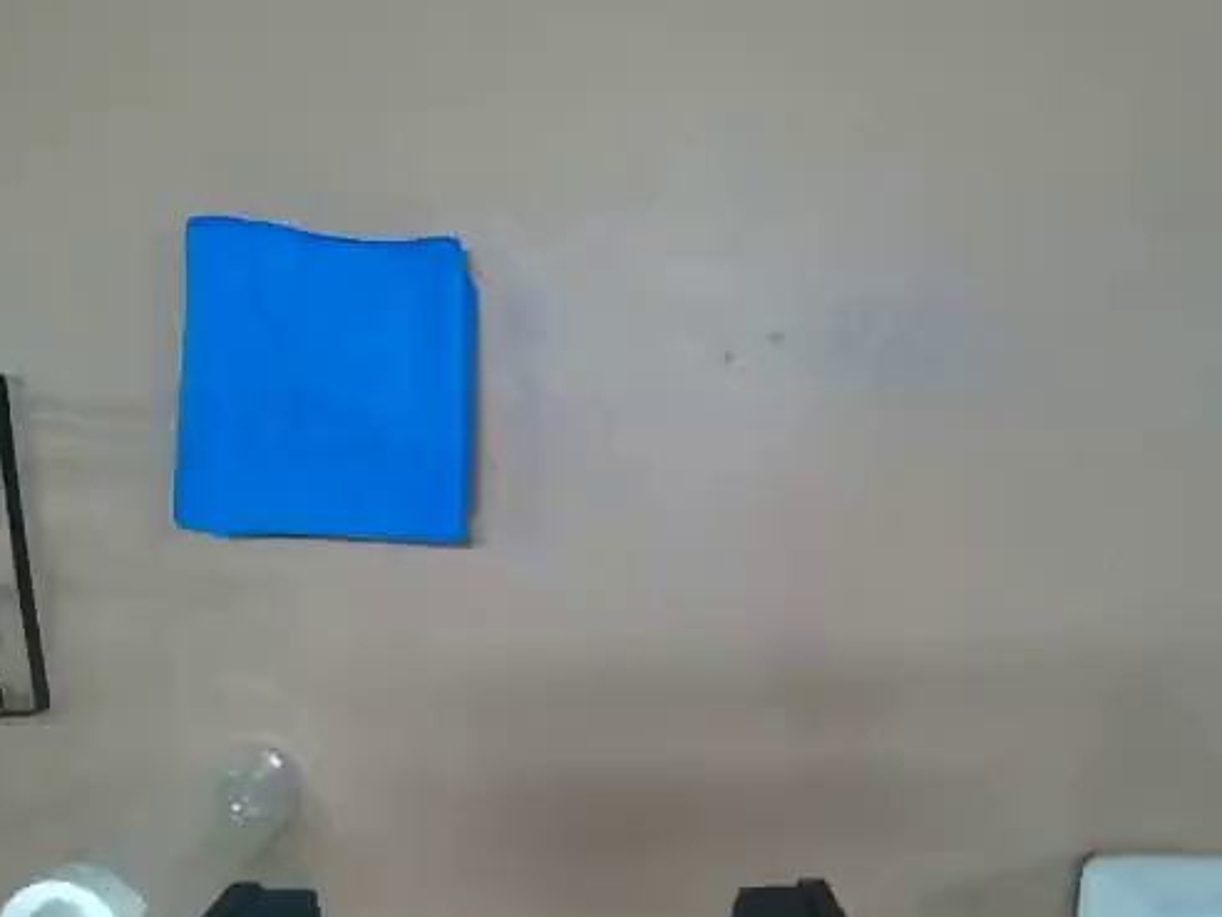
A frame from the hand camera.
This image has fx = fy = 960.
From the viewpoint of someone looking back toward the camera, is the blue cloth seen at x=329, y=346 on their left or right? Right.
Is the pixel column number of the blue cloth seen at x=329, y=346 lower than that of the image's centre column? Yes.
